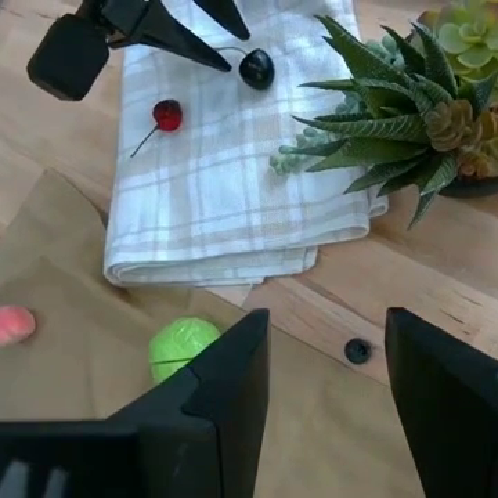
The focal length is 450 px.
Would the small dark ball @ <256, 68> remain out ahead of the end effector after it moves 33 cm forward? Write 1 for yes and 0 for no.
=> 0
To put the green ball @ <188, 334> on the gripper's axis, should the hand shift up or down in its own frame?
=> In the gripper frame, the vertical direction toward the green ball @ <188, 334> is down.
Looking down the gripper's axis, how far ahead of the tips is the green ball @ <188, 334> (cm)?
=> It's 15.0 cm.
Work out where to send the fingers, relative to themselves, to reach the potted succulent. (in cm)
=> 5.7 cm to the right, 4.1 cm up and 9.5 cm forward, relative to the hand.
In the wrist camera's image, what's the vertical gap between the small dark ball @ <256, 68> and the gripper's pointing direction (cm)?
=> Jog 6.4 cm up.
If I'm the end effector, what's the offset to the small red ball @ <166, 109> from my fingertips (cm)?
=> I'd say 10.2 cm to the left, 3.6 cm up and 25.7 cm forward.
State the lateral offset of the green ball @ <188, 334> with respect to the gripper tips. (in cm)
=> Maybe 7.3 cm to the left.
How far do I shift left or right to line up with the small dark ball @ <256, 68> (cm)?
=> 3.3 cm to the left.
